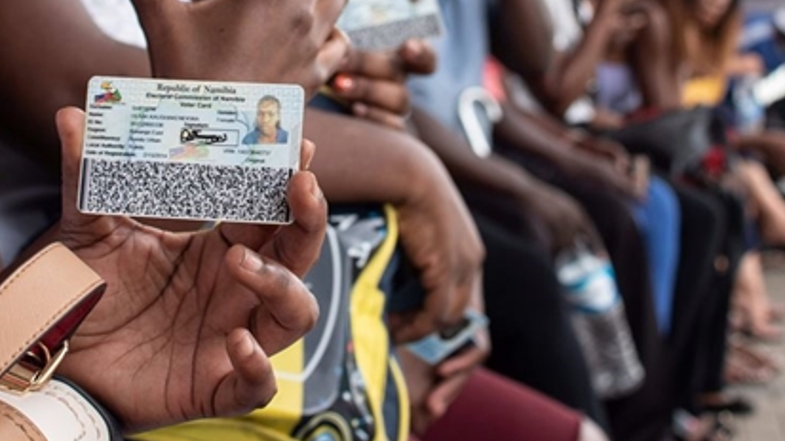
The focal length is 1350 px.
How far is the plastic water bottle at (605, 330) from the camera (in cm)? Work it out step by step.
Edge pixels: (575, 244), (621, 395)
Real size ≈ 39.7 cm
Apparent size = sqrt((621 - 575)^2 + (395 - 244)^2) = 158 px
Distance from the camera = focal length * real size / apparent size = 1350 * 39.7 / 158 = 339.2 cm
